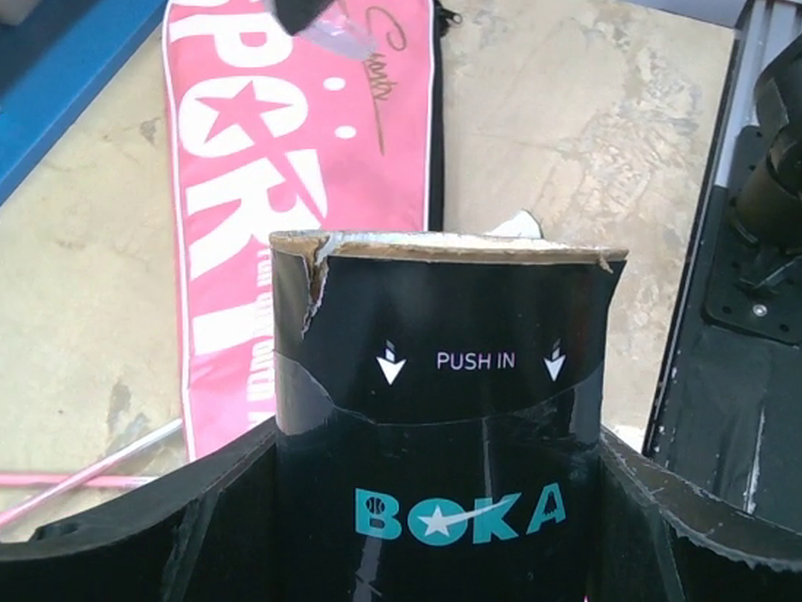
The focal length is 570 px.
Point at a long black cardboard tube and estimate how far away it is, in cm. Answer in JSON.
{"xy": [438, 371], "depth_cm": 8.1}
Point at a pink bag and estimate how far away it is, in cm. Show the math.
Position in the image: (298, 135)
Opposite edges: (177, 216), (441, 216)
Size in pixels = 441 - 177 = 264 px
True size ≈ 18.9 cm
Depth = focal length * true size / size in pixels = 570 * 18.9 / 264 = 40.8 cm
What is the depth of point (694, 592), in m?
0.07
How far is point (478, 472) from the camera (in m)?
0.09
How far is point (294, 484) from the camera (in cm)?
9.9
